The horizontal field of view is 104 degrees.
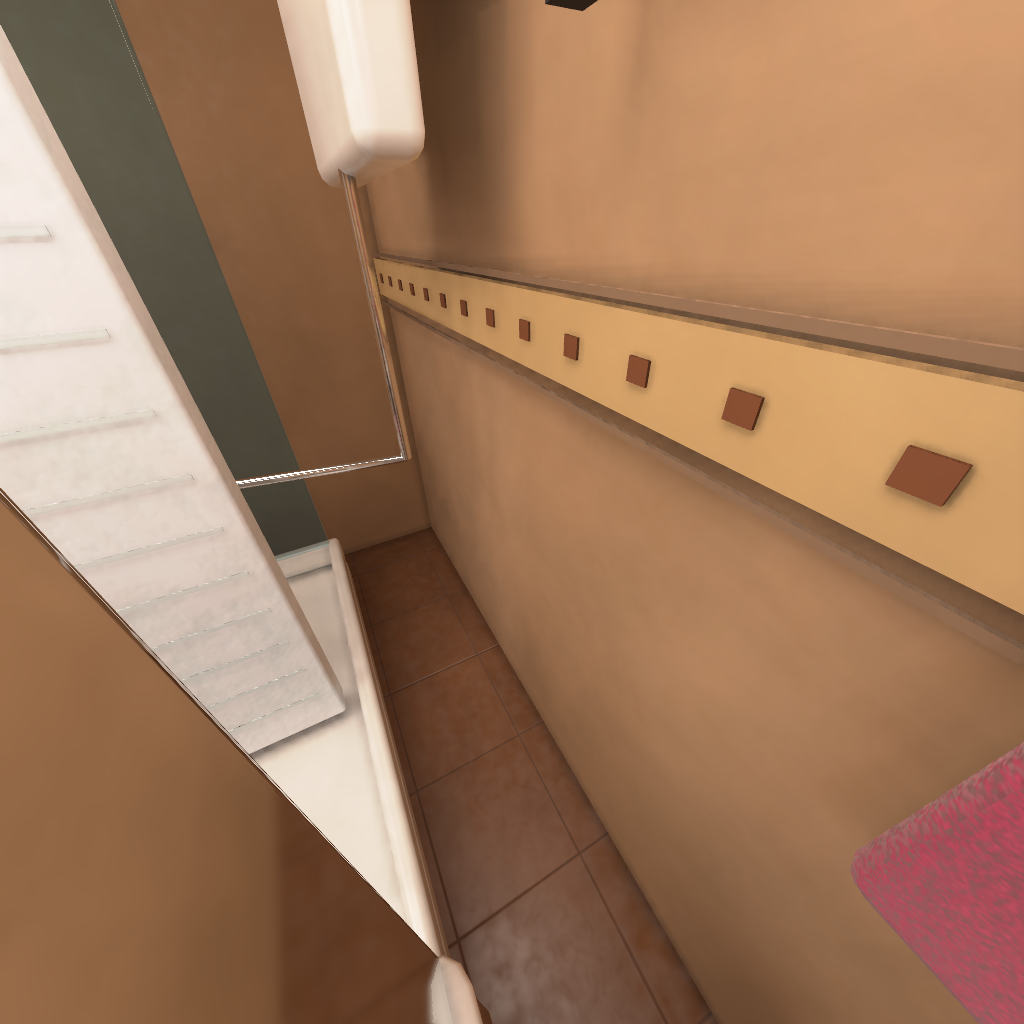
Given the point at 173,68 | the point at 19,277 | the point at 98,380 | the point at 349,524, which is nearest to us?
the point at 19,277

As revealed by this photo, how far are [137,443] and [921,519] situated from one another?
38.64 inches

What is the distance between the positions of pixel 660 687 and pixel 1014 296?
0.62 metres

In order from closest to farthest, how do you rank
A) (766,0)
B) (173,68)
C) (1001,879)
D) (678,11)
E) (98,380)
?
1. (1001,879)
2. (766,0)
3. (678,11)
4. (98,380)
5. (173,68)

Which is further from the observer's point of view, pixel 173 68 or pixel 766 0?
pixel 173 68

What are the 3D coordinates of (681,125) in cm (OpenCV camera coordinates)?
(16.0, -36.4, 37.3)

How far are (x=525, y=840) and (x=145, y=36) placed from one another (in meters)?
2.44

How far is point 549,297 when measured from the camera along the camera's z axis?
57.9cm

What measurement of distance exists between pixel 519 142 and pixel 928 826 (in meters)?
0.88

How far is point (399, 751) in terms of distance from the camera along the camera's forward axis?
1334 mm

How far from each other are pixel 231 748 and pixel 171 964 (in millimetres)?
50

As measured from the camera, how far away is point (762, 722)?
0.50 meters

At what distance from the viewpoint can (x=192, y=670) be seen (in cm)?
91.0

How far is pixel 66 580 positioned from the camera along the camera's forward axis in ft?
0.23

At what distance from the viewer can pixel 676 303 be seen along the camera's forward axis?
39.0 centimetres

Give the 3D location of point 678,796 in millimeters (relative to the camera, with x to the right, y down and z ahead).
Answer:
(308, 527, 733)

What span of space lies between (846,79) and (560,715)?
1319mm

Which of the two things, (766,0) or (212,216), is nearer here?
(766,0)

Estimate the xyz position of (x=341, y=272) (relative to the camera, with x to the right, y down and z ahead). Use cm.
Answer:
(-65.4, -91.9, 151.9)

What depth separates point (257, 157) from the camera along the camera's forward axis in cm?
126.7

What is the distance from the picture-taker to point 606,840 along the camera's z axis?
112.5 cm

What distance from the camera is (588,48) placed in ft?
1.44

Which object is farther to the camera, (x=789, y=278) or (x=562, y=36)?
(x=562, y=36)
